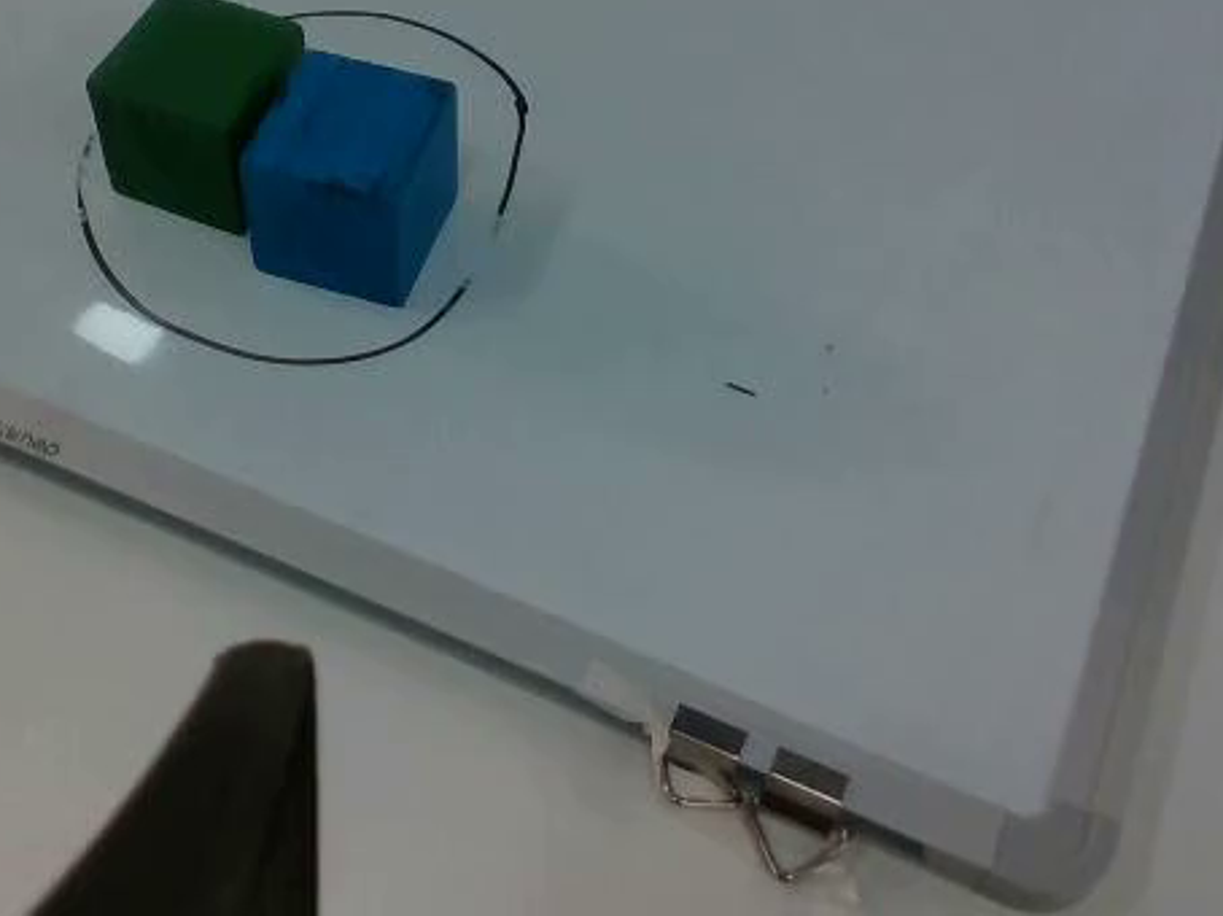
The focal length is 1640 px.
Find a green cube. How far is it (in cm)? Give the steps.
Location: (181, 92)
Edges: (94, 72), (258, 125)
Span in the image = sqrt((258 - 94)^2 + (125 - 72)^2) = 172 px
True span ≈ 5.3 cm
Depth = focal length * true span / span in the image = 1640 * 5.3 / 172 = 50.5 cm
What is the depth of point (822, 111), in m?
0.53
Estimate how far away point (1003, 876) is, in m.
0.37
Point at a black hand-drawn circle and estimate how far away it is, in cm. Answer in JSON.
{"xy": [367, 14], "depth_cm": 57.5}
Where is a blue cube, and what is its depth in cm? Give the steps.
Location: (354, 154)
Edges: (322, 285), (377, 66)
Span in the image = sqrt((377 - 322)^2 + (285 - 66)^2) = 226 px
True span ≈ 6.7 cm
Depth = focal length * true span / span in the image = 1640 * 6.7 / 226 = 48.6 cm
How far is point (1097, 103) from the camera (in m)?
0.53
